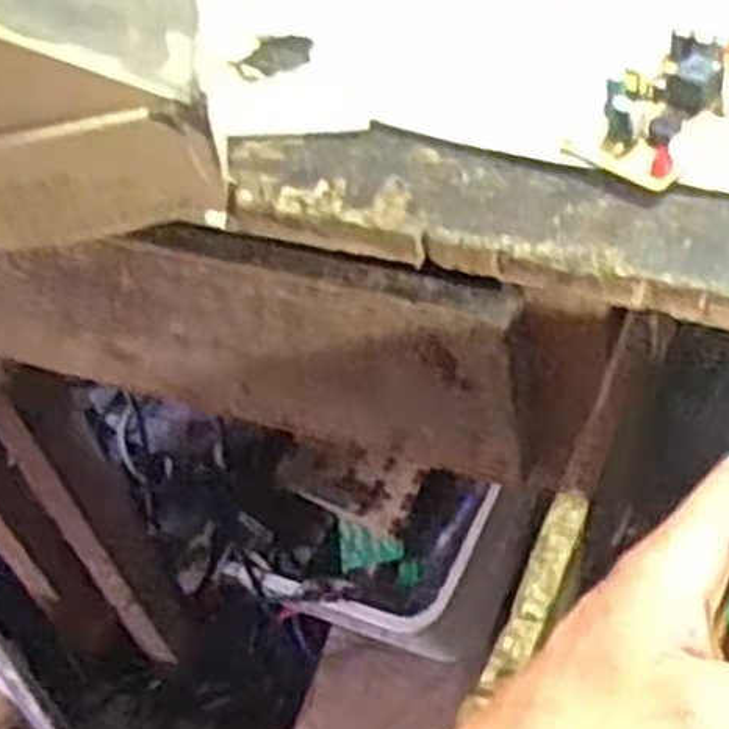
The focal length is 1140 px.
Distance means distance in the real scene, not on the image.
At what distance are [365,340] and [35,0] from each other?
212 mm

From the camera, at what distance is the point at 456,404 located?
56.0 cm

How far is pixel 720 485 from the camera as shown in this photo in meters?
0.347

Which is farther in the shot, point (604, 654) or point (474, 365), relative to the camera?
point (474, 365)

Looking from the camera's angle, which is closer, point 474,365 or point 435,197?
point 435,197

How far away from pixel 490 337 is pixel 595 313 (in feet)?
0.158

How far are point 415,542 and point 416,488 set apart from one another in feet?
0.148

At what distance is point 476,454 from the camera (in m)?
0.582

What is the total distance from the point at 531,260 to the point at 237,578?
2.208 feet

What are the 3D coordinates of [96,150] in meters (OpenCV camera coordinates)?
(-0.092, -0.075, 0.412)

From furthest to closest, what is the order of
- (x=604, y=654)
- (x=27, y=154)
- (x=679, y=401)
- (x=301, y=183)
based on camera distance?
(x=679, y=401)
(x=301, y=183)
(x=27, y=154)
(x=604, y=654)

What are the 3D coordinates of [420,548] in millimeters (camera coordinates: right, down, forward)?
(49, 154, 961)

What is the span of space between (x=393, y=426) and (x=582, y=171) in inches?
8.10

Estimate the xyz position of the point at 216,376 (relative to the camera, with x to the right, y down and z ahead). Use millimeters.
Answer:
(-77, 6, 621)

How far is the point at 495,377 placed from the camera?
0.535m

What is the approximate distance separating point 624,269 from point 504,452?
0.628 feet

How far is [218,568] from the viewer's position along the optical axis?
1.037m

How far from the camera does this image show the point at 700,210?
0.413 meters

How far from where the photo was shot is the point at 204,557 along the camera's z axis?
3.419 feet

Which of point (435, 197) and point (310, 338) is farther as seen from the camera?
point (310, 338)

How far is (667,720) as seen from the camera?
30.6 centimetres

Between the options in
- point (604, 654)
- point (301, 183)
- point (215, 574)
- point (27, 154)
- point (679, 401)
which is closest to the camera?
point (604, 654)

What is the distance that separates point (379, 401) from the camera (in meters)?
0.588
